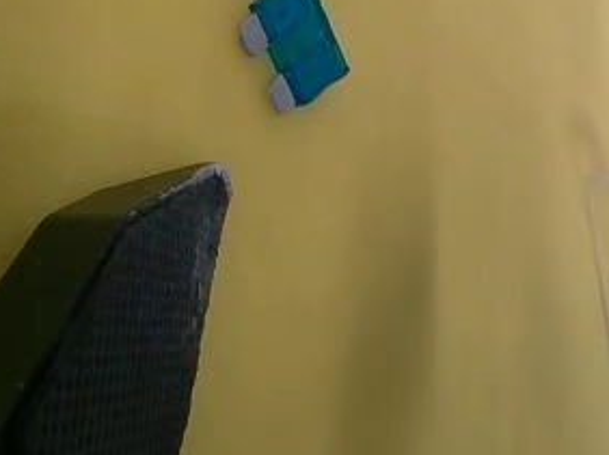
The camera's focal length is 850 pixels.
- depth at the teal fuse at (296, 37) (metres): 0.122
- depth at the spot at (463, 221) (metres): 0.176
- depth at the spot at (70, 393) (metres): 0.068
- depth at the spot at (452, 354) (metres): 0.161
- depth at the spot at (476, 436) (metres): 0.164
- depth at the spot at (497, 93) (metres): 0.208
